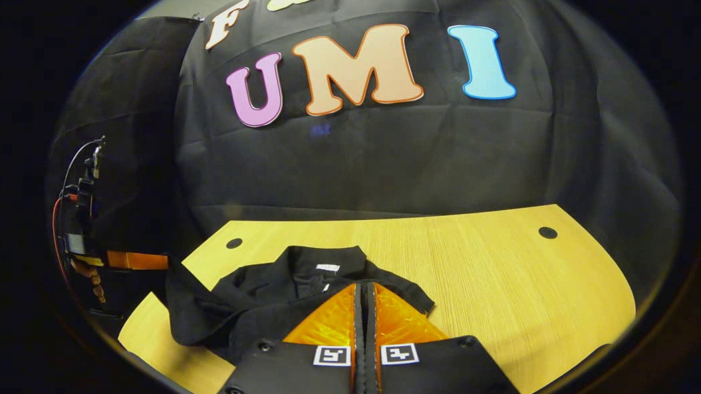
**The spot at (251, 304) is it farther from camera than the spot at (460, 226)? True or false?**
False

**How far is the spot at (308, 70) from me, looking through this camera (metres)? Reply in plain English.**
Close to 0.590 meters.

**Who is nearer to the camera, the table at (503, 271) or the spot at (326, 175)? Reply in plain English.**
The table at (503, 271), I think.

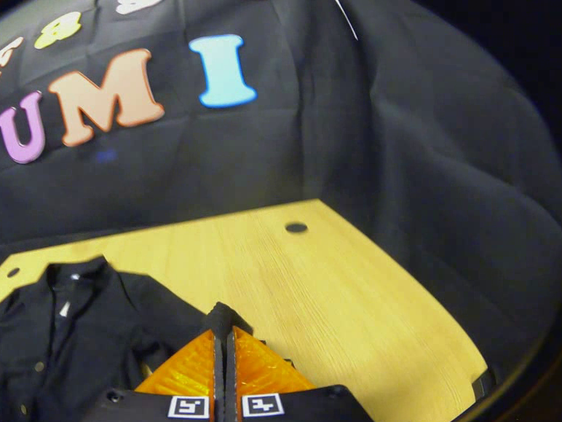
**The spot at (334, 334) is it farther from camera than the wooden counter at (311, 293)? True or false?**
False

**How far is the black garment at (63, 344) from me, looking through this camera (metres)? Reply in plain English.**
Close to 0.190 meters.

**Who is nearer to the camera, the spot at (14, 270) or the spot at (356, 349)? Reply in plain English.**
The spot at (356, 349), I think.

